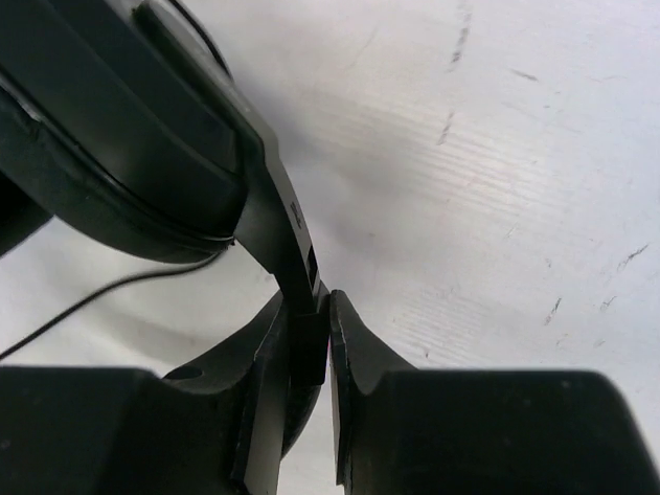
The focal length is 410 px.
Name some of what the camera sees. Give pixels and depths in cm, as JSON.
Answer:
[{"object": "headband", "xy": [275, 228], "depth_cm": 10.5}]

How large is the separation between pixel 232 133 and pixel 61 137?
3.3cm

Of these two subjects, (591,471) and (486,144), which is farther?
(486,144)

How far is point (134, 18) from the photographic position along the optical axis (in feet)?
0.261

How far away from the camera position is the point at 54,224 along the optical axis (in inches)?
8.66

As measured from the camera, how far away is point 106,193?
0.267 feet

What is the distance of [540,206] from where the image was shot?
0.191m

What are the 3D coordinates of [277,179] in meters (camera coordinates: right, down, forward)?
(-0.013, -0.017, 0.102)

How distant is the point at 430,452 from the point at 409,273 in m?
0.177

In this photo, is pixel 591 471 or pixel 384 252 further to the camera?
pixel 384 252

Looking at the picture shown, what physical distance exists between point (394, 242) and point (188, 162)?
0.433ft

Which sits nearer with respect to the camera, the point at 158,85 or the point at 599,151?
the point at 158,85

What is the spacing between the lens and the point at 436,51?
182 millimetres

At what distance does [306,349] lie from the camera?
13.4 cm

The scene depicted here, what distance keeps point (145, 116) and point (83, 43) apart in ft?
0.050

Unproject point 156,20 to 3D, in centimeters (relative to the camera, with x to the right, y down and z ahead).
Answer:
(-3.4, -4.5, 8.0)

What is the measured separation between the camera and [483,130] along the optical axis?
18.7cm

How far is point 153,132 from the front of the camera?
0.081 metres
